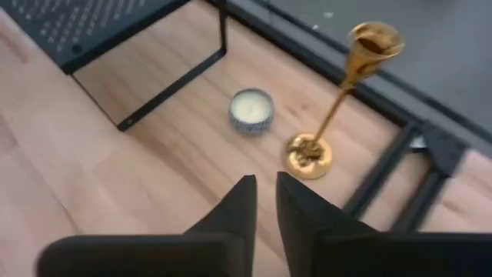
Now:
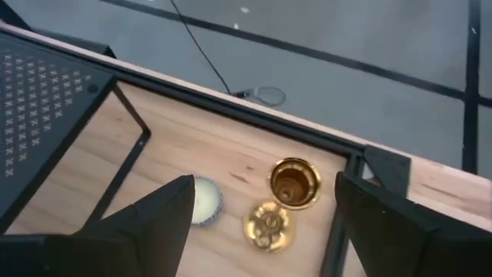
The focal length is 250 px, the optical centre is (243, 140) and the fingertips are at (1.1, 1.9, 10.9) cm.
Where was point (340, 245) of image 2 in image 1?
[367, 194]
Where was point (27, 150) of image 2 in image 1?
out of view
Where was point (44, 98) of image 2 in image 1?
out of view
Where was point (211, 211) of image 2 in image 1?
[260, 119]
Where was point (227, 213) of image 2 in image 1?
[273, 134]
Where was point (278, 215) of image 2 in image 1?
[318, 143]
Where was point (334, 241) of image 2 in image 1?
[363, 187]
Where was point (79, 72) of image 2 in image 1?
out of view
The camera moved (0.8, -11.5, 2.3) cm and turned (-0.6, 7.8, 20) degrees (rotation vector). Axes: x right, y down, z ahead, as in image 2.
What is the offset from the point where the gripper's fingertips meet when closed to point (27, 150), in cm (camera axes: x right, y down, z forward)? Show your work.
Match in image 1: out of view, so can't triangulate
Estimated depth ≈ 22.5 cm
Right of the camera ≈ -19.7 cm
Down from the camera ≈ 0.9 cm
Offset = (right, down, depth) − fingertips = (-19.7, 0.9, 22.5) − (1.1, 1.9, 10.9) = (-20.8, -1.0, 11.6) cm
Between the fingers? no
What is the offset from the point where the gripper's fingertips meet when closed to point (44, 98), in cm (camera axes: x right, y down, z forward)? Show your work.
Match in image 1: out of view, so can't triangulate
Estimated depth ≈ 25.0 cm
Right of the camera ≈ -20.2 cm
Down from the camera ≈ -4.2 cm
Offset = (right, down, depth) − fingertips = (-20.2, -4.2, 25.0) − (1.1, 1.9, 10.9) = (-21.3, -6.1, 14.1) cm
Between the fingers? no
